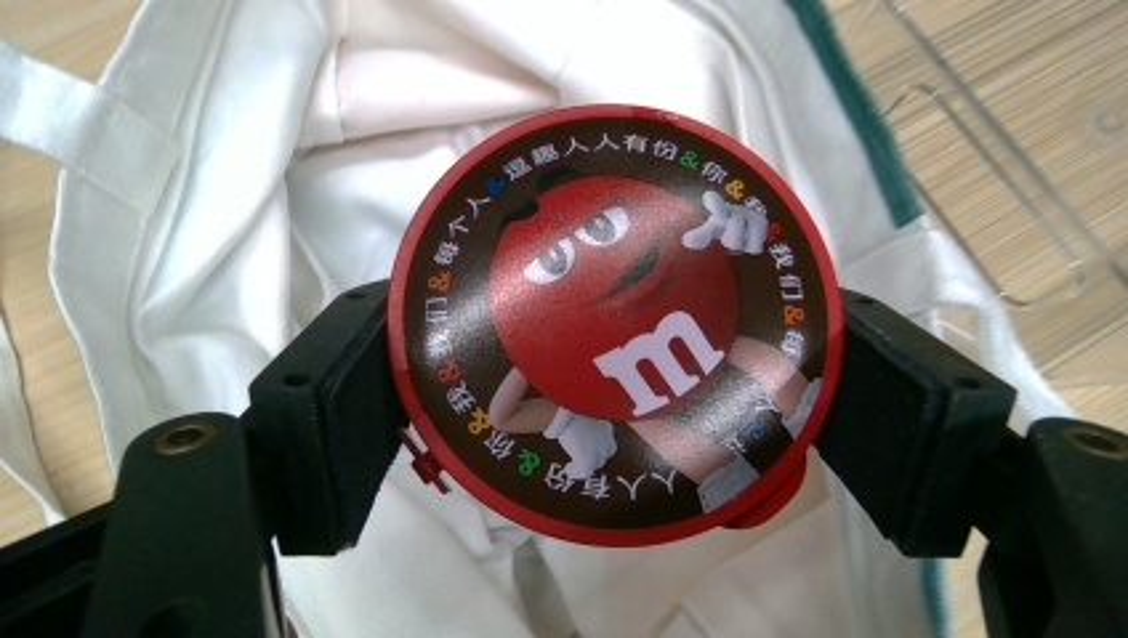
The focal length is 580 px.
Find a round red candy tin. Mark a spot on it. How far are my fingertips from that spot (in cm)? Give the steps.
Where the fingertips would meet: at (615, 329), depth ≈ 11.2 cm
Round red candy tin: at (615, 312), depth ≈ 8.7 cm
Ahead = object depth - fingertip depth = 8.7 - 11.2 = -2.5 cm
Right of the fingertips ≈ -0.2 cm
Down from the fingertips ≈ -0.3 cm
Total distance = √(ahead² + right² + down²) = √((-2.5)² + (-0.2)² + (-0.3)²) = 2.5 cm
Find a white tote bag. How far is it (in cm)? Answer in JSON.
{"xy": [272, 126], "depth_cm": 19.9}
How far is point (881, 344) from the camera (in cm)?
8.3
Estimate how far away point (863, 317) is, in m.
0.090
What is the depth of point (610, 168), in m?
0.090
